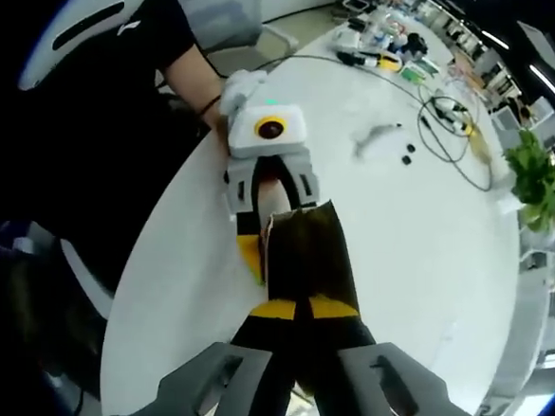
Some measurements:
the spot at pixel (355, 157) z distance from camera: 0.332 m.
the spot at pixel (368, 253) z-depth: 0.281 m.
distance camera to the spot at pixel (221, 83): 0.276 m.
distance between the spot at pixel (355, 157) and the spot at pixel (391, 301): 0.257 m.
the spot at pixel (368, 253) to the spot at pixel (200, 302) straight line: 0.252 m.
sensor-to-spot at pixel (254, 211) distance: 0.188 m.
measured depth of the spot at pixel (391, 301): 0.261 m.
